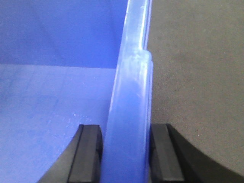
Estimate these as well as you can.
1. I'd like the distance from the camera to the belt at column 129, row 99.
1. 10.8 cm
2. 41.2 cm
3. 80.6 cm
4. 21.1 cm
1
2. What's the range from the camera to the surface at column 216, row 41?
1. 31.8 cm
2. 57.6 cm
2
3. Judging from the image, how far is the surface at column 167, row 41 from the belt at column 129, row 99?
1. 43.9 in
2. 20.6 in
2
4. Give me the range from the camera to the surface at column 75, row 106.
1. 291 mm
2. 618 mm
1
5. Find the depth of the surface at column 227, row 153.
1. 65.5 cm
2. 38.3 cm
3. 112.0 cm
2
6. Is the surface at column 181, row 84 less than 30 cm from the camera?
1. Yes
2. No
2
